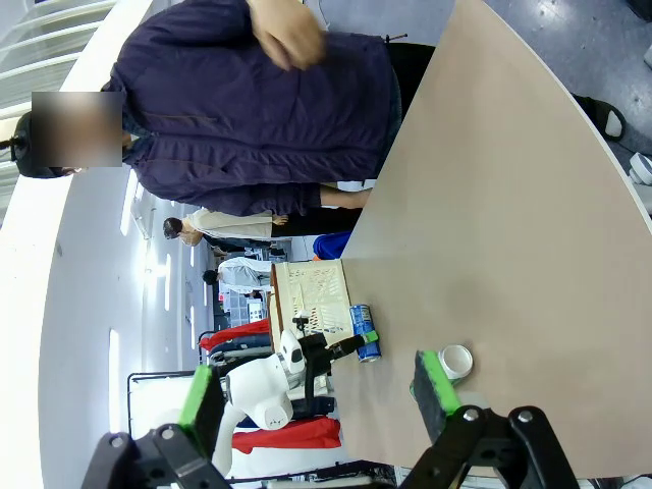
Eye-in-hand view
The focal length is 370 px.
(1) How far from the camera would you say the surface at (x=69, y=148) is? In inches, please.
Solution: The camera is 21.6 inches from the surface at (x=69, y=148).
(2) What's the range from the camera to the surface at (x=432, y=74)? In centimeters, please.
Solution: Estimated at 50.9 centimeters.
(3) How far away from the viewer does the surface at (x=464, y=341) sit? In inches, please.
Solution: The depth is 19.5 inches.
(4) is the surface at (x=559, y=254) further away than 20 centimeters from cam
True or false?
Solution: True
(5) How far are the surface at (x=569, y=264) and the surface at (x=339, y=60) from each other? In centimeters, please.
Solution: Somewhere around 57.1 centimeters.
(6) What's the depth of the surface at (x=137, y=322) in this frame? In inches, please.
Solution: That's 175.9 inches.
